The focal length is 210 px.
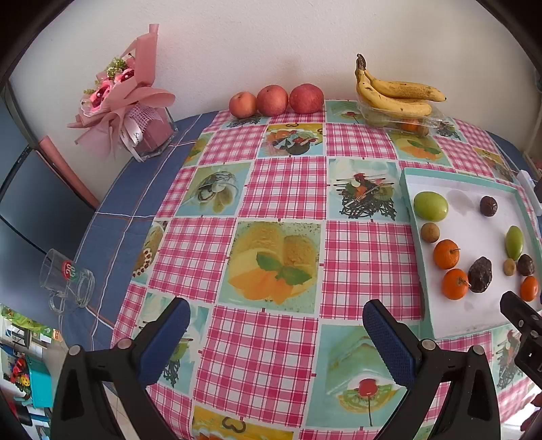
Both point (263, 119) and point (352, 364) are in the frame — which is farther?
point (263, 119)

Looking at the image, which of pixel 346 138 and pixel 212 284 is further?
pixel 346 138

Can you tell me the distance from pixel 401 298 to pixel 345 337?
0.256 ft

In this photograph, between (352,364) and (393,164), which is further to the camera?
(393,164)

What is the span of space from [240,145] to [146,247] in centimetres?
26.3

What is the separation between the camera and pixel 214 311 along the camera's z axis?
0.235 metres

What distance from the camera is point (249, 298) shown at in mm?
236

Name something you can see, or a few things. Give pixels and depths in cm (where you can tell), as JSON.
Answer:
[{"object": "tablecloth", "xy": [284, 190], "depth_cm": 30.8}, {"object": "dark panel", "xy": [27, 203]}, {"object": "table", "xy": [111, 203], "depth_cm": 41.1}]

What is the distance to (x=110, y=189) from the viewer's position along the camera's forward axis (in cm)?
45.1

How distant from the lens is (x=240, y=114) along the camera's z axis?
0.439 metres

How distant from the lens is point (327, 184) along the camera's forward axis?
29.8 cm

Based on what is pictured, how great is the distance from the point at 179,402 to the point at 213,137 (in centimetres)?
50.3

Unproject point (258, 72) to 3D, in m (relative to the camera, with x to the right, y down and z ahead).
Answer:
(-0.042, -0.429, 0.409)

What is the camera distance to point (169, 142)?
0.479 m

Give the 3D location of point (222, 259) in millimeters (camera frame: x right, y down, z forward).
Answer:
(-69, 28, 269)

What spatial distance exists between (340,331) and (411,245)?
141mm

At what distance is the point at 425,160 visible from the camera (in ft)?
0.907

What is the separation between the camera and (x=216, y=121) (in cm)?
48.6
